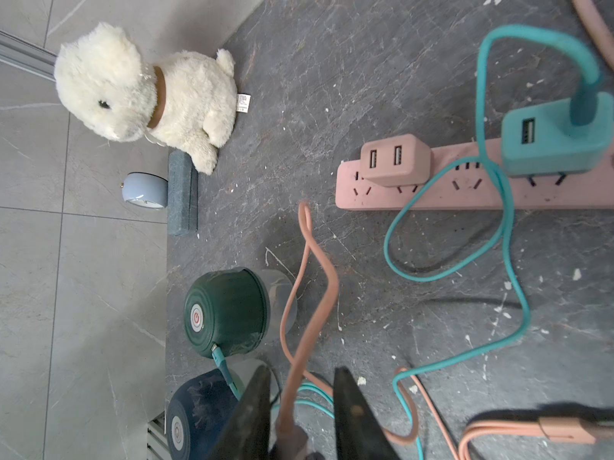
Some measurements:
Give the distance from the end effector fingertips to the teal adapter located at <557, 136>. Approximately 0.158 meters.
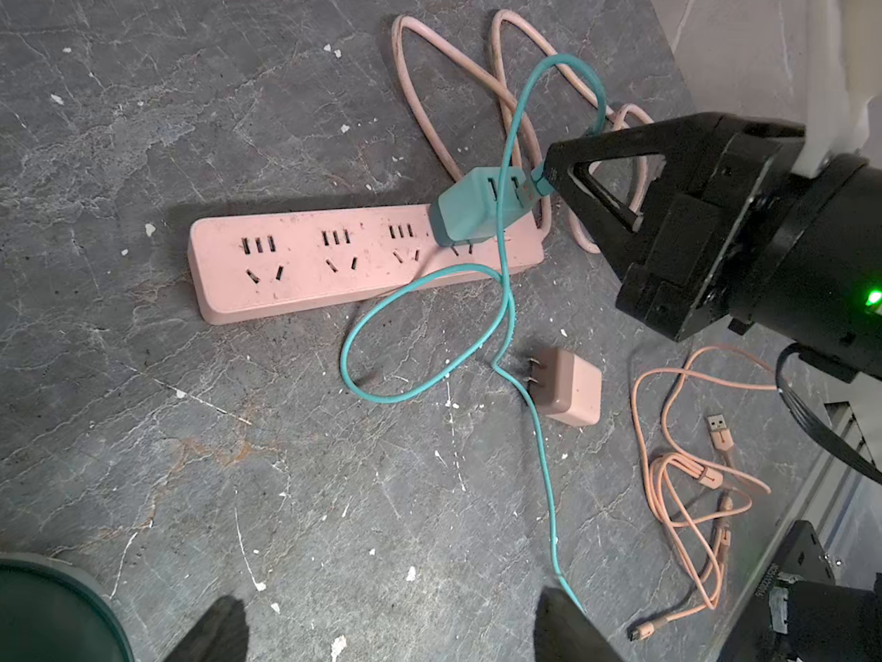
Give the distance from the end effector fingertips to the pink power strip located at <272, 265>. Approximately 0.173 meters.
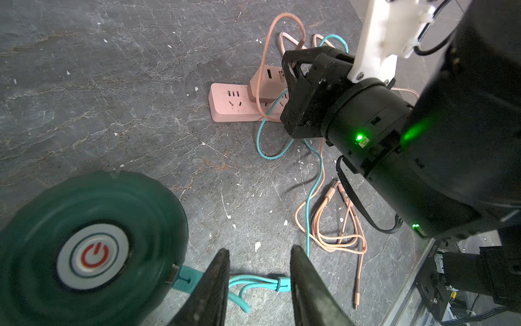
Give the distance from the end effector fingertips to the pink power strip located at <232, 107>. Approximately 0.190 meters.
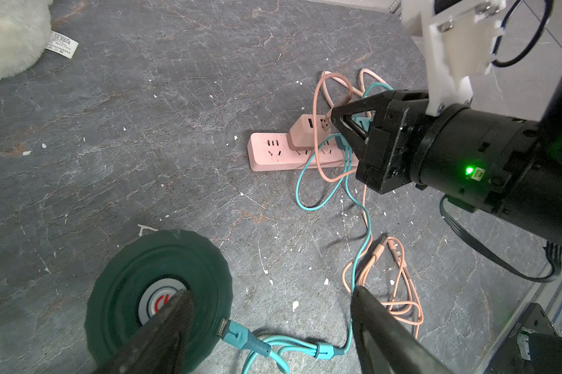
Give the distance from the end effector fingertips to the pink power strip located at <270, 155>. Approximately 0.204 meters.
